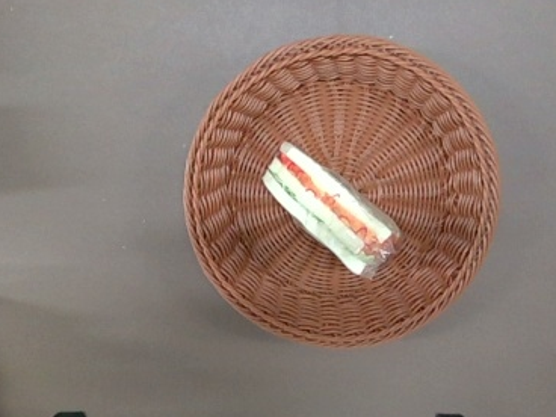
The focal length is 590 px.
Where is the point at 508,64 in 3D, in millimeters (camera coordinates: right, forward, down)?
(225, 564, -140)

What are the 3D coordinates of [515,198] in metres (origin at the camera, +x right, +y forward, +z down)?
(0.243, 0.585, -0.010)

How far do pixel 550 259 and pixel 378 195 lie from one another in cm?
19.7

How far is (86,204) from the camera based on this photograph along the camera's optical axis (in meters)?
0.616

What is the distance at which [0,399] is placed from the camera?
66.2 centimetres

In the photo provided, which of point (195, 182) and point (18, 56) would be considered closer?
point (195, 182)

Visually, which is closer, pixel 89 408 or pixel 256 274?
pixel 256 274

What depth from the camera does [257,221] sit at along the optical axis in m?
0.597

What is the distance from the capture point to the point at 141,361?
2.111 ft

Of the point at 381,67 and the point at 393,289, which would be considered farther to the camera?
the point at 393,289

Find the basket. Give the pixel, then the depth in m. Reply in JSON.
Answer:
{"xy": [260, 280], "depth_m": 0.595}

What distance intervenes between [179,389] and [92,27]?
386mm

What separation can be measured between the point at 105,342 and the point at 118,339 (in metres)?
0.016

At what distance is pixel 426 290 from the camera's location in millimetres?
570

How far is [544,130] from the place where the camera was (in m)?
0.572

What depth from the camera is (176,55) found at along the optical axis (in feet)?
1.917

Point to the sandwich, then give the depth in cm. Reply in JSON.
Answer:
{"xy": [333, 210], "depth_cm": 50.2}

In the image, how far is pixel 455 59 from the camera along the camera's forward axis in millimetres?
567

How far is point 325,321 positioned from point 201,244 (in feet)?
0.480
